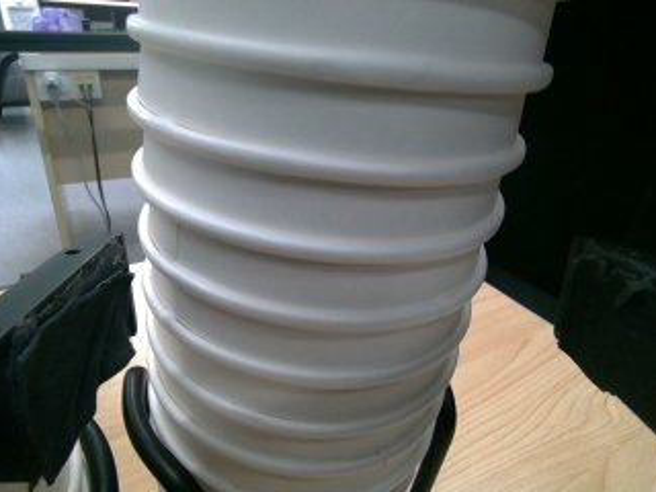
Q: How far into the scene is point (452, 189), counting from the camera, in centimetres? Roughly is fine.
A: 7
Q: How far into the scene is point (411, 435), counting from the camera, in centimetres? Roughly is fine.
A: 10
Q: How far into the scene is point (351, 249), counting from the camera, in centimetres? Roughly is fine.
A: 6
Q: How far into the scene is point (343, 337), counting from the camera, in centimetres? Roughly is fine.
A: 8
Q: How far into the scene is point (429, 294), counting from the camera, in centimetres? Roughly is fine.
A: 8
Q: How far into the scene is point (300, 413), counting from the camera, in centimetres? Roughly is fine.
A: 8
